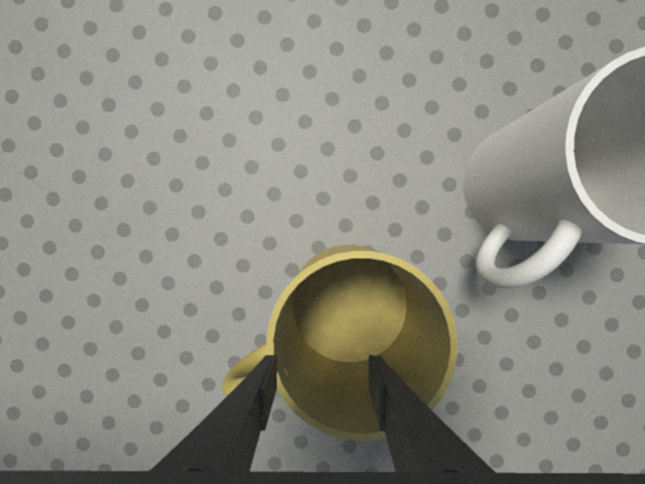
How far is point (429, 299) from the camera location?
17.1cm

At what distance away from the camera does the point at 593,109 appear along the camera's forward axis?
0.627ft

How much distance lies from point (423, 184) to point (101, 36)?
23.9 centimetres

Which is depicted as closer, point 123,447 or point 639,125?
point 639,125

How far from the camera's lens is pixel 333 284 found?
0.240 m

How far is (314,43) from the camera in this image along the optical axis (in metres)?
0.241

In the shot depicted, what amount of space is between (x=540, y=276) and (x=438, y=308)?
4.6 cm

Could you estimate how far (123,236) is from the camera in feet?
0.806

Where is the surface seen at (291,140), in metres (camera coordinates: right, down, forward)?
(-0.021, -0.068, 0.242)

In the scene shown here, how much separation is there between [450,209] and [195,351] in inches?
7.83

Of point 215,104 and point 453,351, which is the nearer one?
point 453,351

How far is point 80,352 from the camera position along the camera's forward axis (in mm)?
248

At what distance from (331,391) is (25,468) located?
9.17 inches

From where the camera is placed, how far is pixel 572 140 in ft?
0.449

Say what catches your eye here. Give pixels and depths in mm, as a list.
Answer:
- mug (352, 330): 240 mm

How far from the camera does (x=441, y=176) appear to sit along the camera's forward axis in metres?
0.241

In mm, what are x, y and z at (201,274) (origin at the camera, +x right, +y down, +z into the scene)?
(-83, 22, 245)

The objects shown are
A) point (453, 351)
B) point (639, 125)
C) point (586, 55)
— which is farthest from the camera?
point (586, 55)
